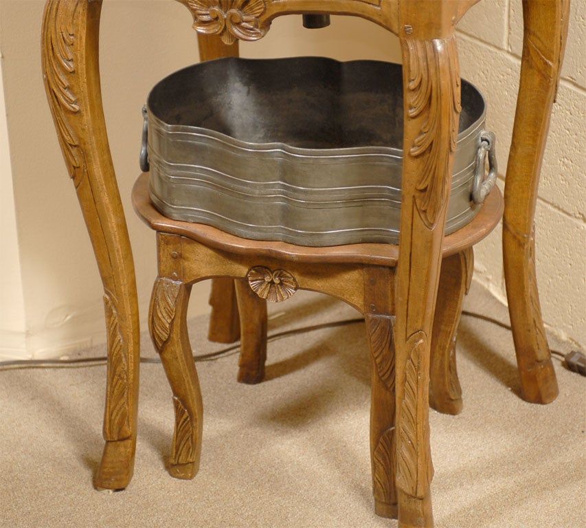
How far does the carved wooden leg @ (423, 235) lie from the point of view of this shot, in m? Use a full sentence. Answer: Seen from the camera, the carved wooden leg @ (423, 235) lies at a depth of 1.71 m.
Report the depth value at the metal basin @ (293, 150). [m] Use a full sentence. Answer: Relative to the camera, the metal basin @ (293, 150) sits at a depth of 1.76 m.
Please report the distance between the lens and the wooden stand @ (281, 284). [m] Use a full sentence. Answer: In this image, the depth of the wooden stand @ (281, 284) is roughly 1.87 m.
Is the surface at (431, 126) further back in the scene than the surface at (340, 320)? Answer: nope
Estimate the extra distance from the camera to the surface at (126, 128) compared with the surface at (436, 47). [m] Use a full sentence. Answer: Taking the surface at (436, 47) as the reference, the surface at (126, 128) is farther away by 0.70 m.
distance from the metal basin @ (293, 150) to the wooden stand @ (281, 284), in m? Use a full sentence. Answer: The direct distance between the metal basin @ (293, 150) and the wooden stand @ (281, 284) works out to 0.20 m.
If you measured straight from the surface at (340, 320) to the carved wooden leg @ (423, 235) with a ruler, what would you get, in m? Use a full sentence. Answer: From the surface at (340, 320) to the carved wooden leg @ (423, 235) it is 0.79 m.
